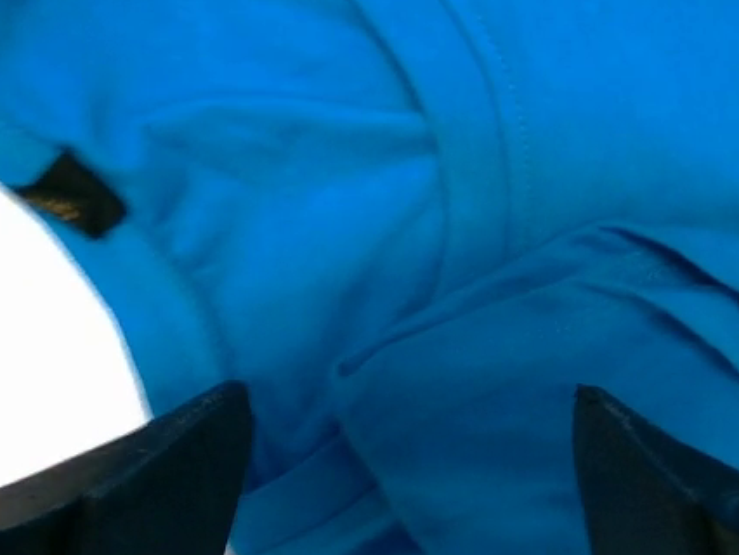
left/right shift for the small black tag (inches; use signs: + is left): 2.7
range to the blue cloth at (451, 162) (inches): 6.0
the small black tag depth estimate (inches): 5.5
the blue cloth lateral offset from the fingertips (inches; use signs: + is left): -0.4
